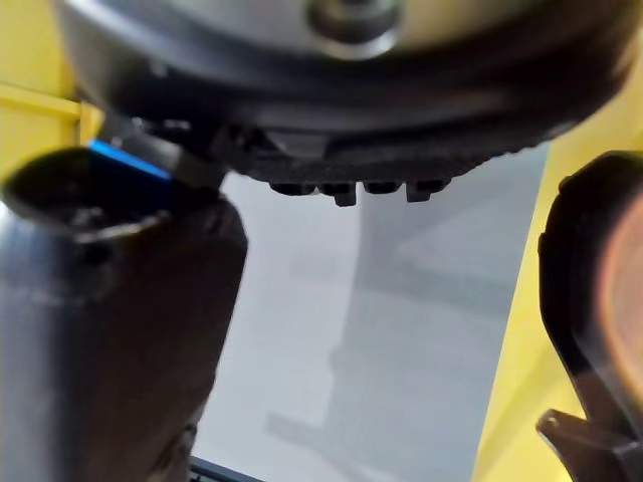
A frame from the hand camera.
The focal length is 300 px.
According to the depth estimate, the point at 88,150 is 5 centimetres from the camera.
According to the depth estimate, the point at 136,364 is 5 centimetres from the camera.
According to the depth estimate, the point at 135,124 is 6 centimetres from the camera.
